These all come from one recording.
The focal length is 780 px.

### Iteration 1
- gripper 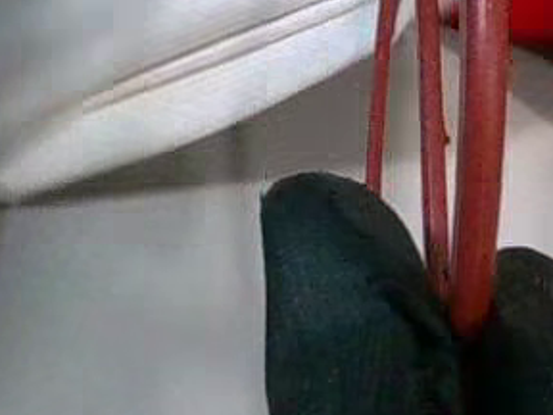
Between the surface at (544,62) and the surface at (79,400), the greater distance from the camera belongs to the surface at (544,62).

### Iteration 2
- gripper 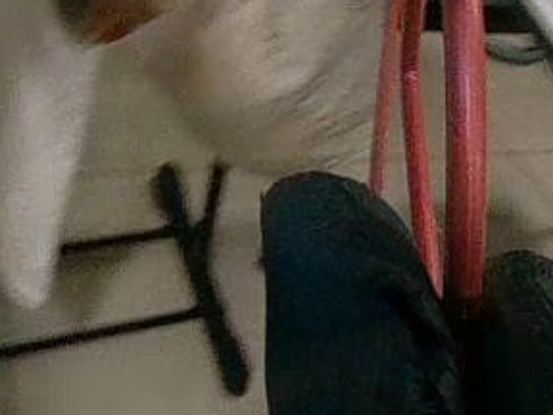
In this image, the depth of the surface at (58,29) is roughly 59.2 centimetres.
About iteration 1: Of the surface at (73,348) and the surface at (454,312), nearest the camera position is the surface at (454,312).
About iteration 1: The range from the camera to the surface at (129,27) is 21.7 centimetres.
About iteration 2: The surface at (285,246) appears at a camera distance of 8.3 centimetres.
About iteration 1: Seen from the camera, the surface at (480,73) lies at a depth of 6.8 centimetres.
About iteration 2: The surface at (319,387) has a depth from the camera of 6.6 centimetres.
